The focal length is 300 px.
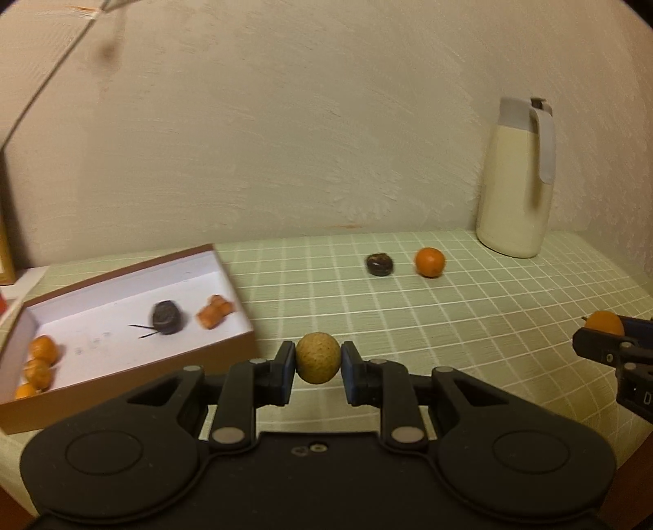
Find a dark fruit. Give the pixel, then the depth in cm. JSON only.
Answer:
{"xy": [166, 317], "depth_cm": 30.7}

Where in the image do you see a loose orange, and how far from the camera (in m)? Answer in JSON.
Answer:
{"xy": [429, 262], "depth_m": 0.388}

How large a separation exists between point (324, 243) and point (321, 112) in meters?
0.22

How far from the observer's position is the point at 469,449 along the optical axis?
5.2 centimetres

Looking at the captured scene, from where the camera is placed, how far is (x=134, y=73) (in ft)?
1.18

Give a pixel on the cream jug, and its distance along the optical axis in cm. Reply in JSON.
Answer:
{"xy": [516, 179], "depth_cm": 38.8}

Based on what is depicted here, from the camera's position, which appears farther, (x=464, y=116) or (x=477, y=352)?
(x=464, y=116)

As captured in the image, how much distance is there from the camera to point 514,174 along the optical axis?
388 millimetres

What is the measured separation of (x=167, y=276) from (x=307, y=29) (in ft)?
1.45

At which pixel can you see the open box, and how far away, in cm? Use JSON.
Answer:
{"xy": [135, 355], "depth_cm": 28.1}

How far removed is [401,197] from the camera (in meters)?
0.53

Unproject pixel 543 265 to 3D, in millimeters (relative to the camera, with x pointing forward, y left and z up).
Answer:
(426, -390, 21)

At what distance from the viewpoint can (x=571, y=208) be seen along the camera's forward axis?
55.3cm

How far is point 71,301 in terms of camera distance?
0.33m

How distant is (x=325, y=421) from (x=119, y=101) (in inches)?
22.64

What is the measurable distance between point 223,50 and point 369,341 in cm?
48.0

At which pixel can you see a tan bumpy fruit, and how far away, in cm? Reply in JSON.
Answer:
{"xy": [317, 363], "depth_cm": 13.4}

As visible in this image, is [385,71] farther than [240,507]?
Yes

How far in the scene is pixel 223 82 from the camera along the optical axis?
39.8 centimetres

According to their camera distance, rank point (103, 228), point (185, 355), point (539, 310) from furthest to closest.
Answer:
point (103, 228)
point (539, 310)
point (185, 355)

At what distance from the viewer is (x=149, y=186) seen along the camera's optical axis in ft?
1.54

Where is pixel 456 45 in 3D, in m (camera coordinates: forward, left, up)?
(0.380, -0.242, 0.411)
